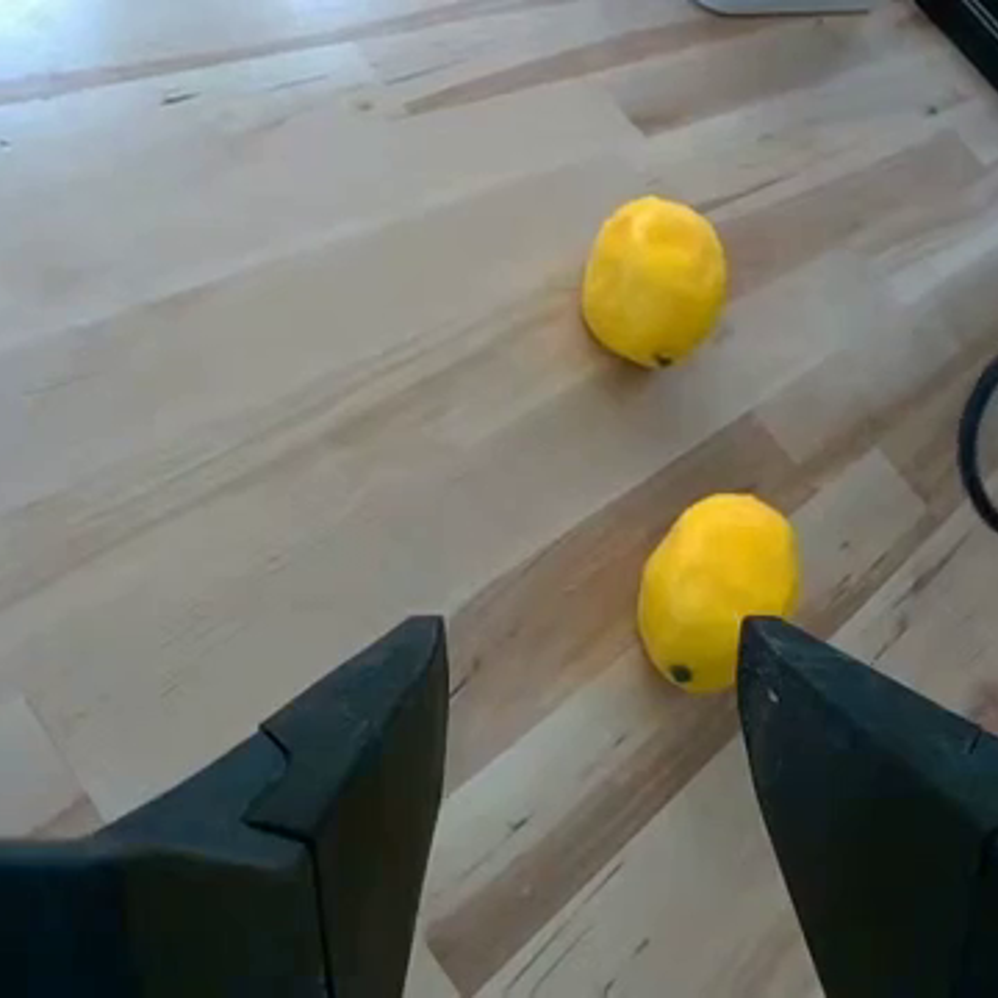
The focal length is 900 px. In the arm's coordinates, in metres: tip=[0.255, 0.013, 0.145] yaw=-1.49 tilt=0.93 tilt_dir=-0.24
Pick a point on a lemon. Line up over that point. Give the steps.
Lemon: pixel (722, 566)
Spot straight below the gripper: (328, 847)
Offset right in the picture ≈ 0.100 m
Offset up in the picture ≈ 0.079 m
Picture right, in the arm's axes = (cos(yaw), sin(yaw)) = (cos(-1.49), sin(-1.49)) = (0.081, -0.997)
Picture up, in the arm's axes = (-sin(yaw), cos(yaw)) = (0.997, 0.081)
Move = offset right · picture right + offset up · picture up = 0.100 · (0.081, -0.997) + 0.079 · (0.997, 0.081) = (0.087, -0.093) m
New position = tip + move = (0.255, 0.013) + (0.087, -0.093) = (0.342, -0.080) m
Length of the move = √(0.087² + (-0.093)²) = 0.127 m
Lined up to begin with (within 0.02 m)? 0.127 ≥ 0.02, so no
